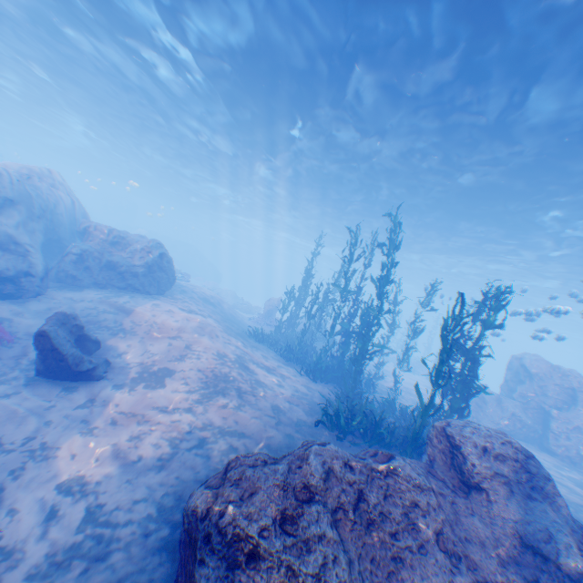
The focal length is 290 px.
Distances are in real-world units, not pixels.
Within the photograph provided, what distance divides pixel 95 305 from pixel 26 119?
125ft

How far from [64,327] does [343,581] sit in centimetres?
841

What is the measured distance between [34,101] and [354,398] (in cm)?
3837

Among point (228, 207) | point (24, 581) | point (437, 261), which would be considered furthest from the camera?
point (228, 207)

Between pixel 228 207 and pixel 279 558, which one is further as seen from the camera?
pixel 228 207

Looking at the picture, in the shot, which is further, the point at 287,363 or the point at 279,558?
the point at 287,363

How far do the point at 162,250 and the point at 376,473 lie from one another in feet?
48.0

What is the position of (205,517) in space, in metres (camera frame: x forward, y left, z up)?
(3.67, 1.08, -2.85)

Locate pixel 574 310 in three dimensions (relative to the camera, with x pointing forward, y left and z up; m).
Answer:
(33.88, -32.87, -2.17)

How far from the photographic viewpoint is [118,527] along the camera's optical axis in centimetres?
480

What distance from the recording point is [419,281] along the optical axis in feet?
154

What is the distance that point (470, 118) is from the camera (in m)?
12.4

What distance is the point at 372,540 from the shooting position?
3.97 meters

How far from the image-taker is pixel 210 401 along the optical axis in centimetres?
789

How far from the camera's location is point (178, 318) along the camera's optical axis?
38.8 ft

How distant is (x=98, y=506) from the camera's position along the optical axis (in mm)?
5066

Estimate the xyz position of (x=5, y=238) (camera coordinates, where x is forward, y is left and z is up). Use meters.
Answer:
(11.12, 10.93, 2.03)

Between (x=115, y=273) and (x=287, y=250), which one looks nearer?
(x=115, y=273)

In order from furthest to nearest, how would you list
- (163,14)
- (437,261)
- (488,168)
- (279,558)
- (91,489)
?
1. (437,261)
2. (488,168)
3. (163,14)
4. (91,489)
5. (279,558)

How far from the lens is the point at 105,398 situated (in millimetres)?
7375

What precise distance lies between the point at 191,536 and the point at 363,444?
542 cm

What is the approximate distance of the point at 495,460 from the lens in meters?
5.36

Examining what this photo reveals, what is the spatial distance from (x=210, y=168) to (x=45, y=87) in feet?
45.4
